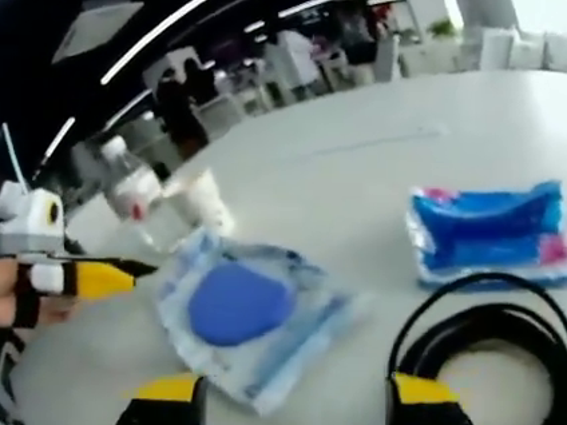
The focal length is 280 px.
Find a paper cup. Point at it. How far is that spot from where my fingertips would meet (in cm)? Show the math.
Where the fingertips would meet: at (314, 369), depth ≈ 12.8 cm
Paper cup: at (195, 198), depth ≈ 30.5 cm
Forward = object depth - fingertip depth = 30.5 - 12.8 = 17.7 cm
Right of the fingertips ≈ -11.9 cm
Down from the fingertips ≈ -11.8 cm
Straight-line distance = √(forward² + right² + down²) = √(17.7² + (-11.9)² + (-11.8)²) = 24.4 cm
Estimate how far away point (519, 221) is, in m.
0.16
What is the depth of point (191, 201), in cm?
30.5
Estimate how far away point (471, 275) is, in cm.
15.8
